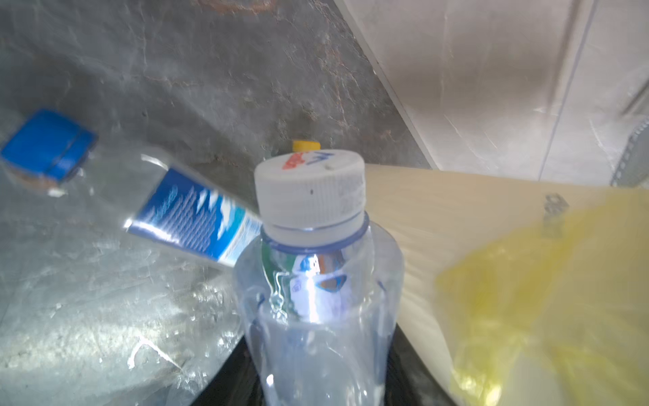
Input: If you measured the blue-and-white label at (188,216) with a tape, what would you get along its longest side?
A) 45 mm
B) 73 mm
Output: B
Input: Can you tell how far the blue cap at (55,141) is from the camera?
A) 110 mm
B) 67 mm
C) 181 mm
Output: A
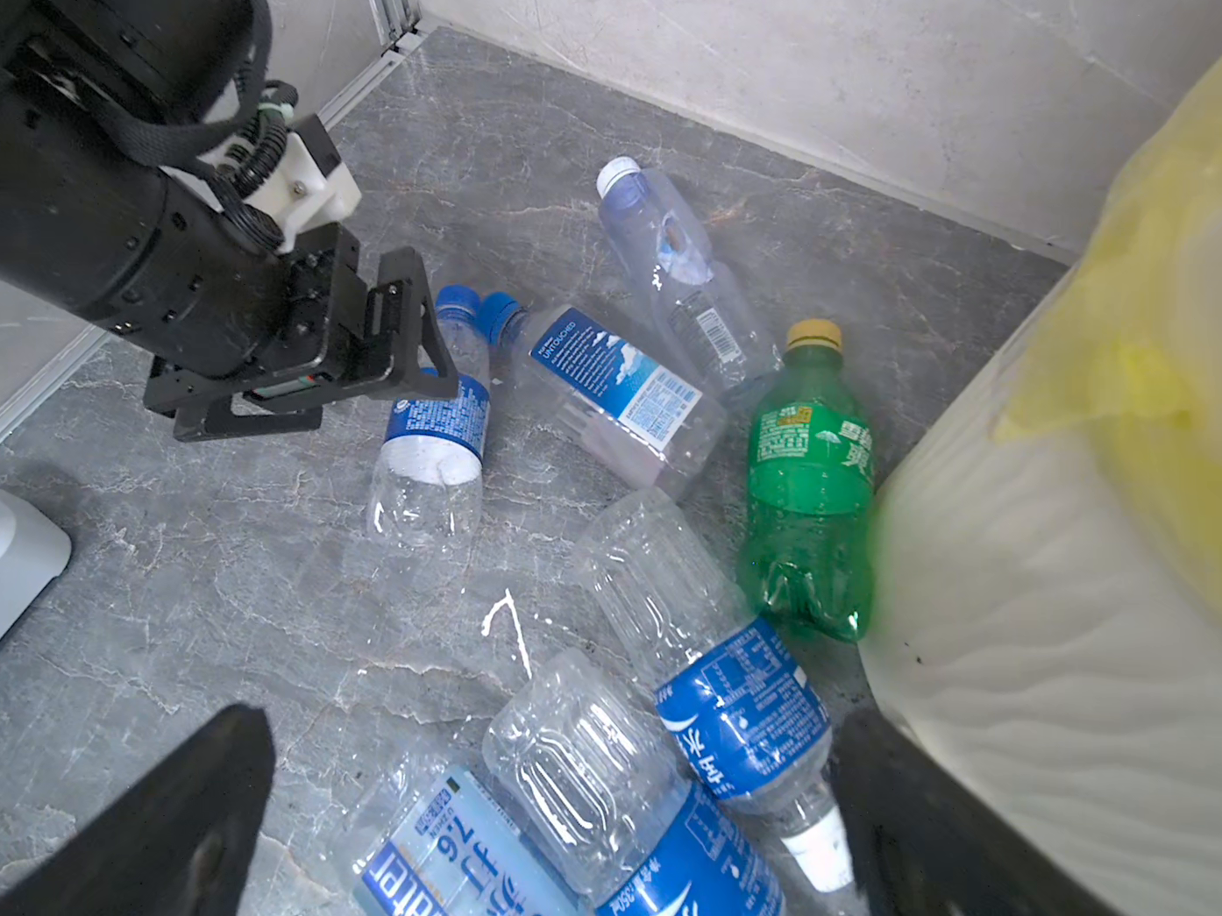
Input: If you measured the green bottle at (807,578) with a tape, what would you get along its longest side?
A) 36 mm
B) 336 mm
C) 159 mm
D) 75 mm
Output: C
Input: Can you tell how far the green bottle at (807,578) is from the camera?
A) 267 mm
B) 113 mm
C) 174 mm
D) 410 mm
Output: A
